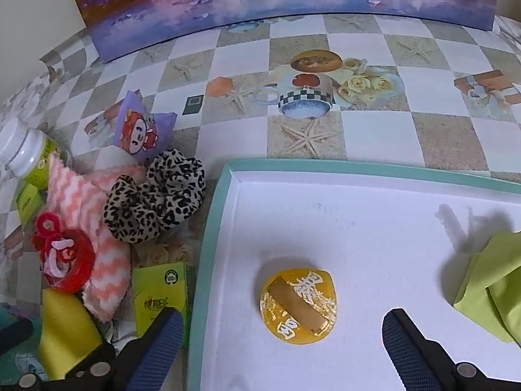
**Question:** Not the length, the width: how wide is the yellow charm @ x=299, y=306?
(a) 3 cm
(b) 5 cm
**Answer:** b

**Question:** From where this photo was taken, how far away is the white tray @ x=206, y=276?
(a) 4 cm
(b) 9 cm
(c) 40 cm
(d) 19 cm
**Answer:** d

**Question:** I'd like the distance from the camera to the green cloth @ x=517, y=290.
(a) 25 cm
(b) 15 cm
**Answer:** b

